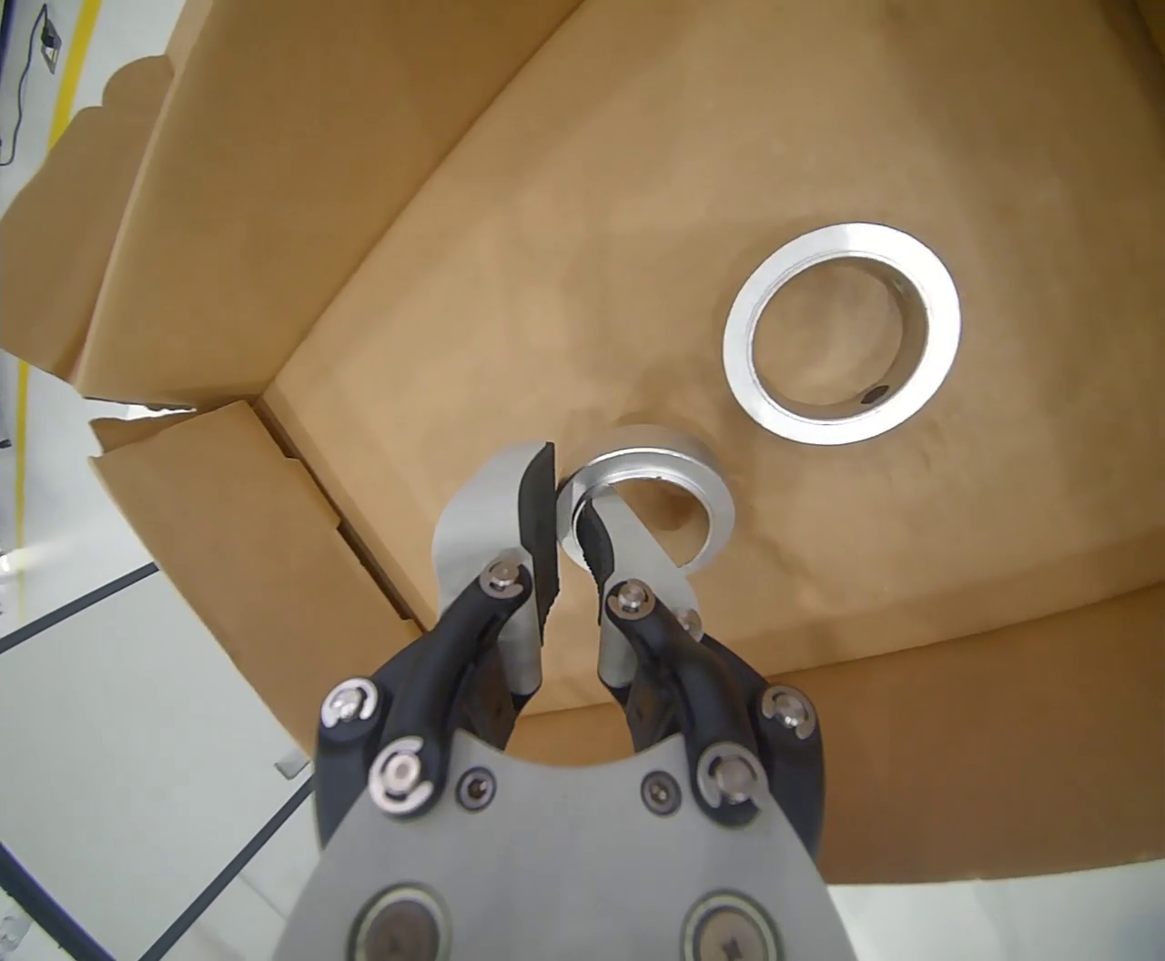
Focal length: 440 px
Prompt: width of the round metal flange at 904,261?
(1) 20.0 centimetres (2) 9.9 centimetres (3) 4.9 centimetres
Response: (3)

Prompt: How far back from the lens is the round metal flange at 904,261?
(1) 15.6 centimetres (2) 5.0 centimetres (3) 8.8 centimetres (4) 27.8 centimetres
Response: (3)

